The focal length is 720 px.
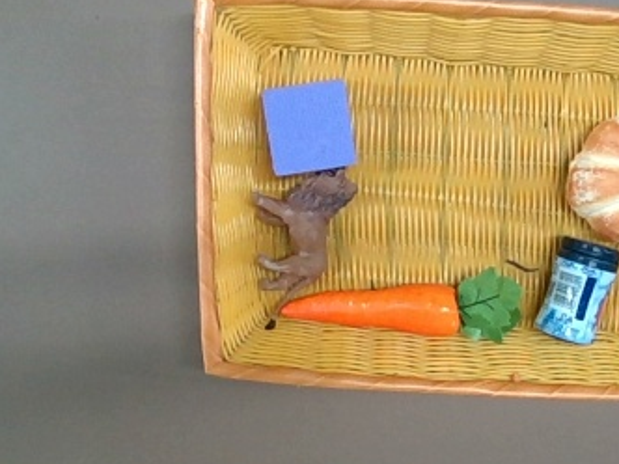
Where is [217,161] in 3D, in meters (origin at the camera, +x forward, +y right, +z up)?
(0.532, -0.065, 0.051)

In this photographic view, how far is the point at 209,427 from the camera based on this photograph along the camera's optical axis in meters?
0.611

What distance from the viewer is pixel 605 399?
1.732ft

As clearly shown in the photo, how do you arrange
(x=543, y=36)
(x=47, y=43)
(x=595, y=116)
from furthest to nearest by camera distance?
(x=47, y=43), (x=595, y=116), (x=543, y=36)

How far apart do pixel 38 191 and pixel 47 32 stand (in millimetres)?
125

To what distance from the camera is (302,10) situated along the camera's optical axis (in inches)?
20.18

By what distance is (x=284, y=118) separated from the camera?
51.5 cm

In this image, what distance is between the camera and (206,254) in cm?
53.1

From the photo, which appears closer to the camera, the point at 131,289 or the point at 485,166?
the point at 485,166

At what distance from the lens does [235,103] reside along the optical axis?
54.9 cm

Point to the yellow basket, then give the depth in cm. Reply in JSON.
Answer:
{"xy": [440, 43], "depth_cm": 53.6}

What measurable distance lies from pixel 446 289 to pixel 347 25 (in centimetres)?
21.5

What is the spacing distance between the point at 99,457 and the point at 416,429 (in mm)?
267

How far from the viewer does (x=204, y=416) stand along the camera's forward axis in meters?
0.611

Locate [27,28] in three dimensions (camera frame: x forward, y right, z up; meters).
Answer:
(0.594, -0.220, 0.159)

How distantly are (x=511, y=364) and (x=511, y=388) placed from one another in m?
0.024

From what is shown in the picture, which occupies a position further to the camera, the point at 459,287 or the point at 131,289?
the point at 131,289

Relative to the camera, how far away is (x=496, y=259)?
579 millimetres
